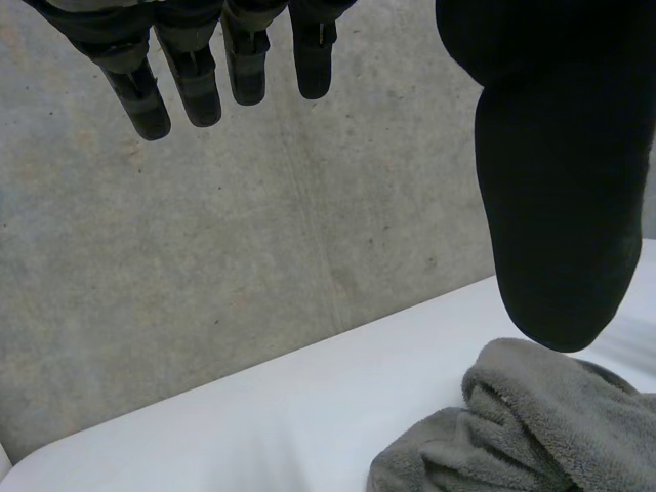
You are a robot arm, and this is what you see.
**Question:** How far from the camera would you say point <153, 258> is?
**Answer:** approx. 653 mm

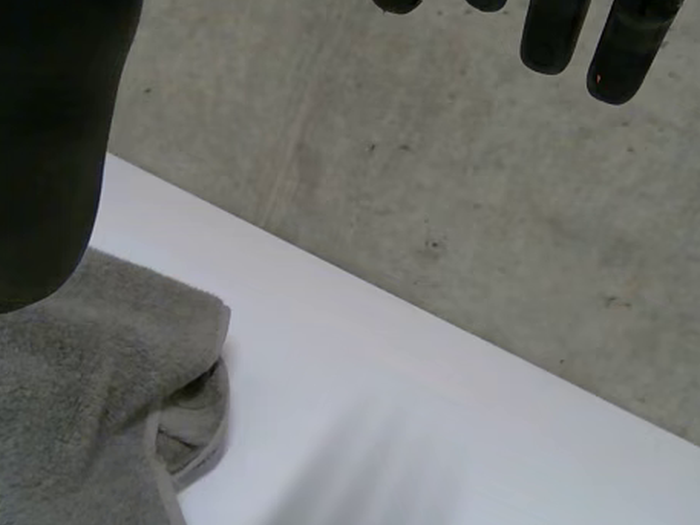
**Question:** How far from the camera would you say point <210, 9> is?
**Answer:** approx. 725 mm

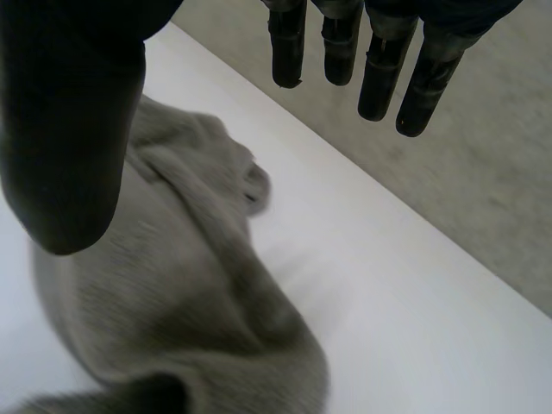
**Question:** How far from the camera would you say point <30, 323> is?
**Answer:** approx. 298 mm

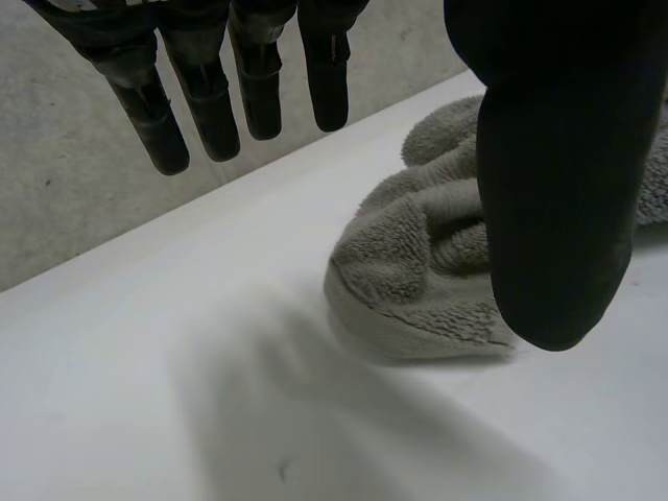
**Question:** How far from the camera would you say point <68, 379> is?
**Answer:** approx. 286 mm

